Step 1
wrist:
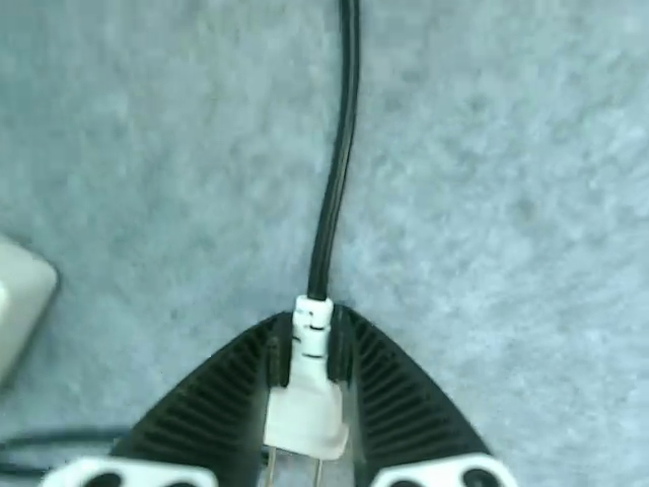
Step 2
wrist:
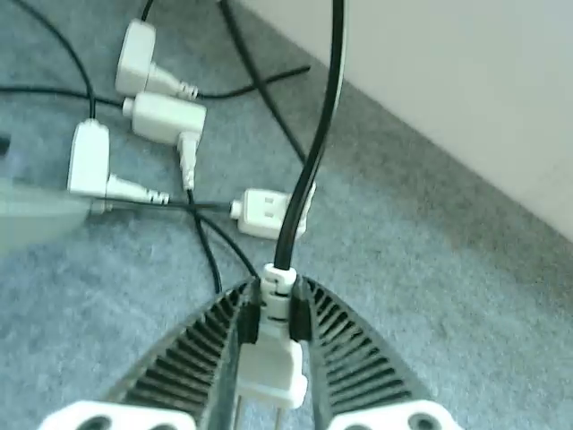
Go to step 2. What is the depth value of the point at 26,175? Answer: 25.6 centimeters
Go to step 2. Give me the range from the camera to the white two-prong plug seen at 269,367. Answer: 13.3 centimeters
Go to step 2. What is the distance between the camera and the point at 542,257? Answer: 43.4 centimeters
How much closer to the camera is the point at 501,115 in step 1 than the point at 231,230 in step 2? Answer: 17.3 centimeters
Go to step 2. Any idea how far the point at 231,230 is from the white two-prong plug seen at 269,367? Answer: 17.4 centimeters
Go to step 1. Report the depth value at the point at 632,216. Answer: 12.9 centimeters
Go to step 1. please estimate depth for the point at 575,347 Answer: 13.9 centimeters
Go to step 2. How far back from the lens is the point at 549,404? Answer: 35.2 centimeters
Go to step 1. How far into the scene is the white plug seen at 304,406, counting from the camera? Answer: 13.1 centimeters
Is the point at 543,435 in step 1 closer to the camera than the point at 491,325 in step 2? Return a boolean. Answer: True
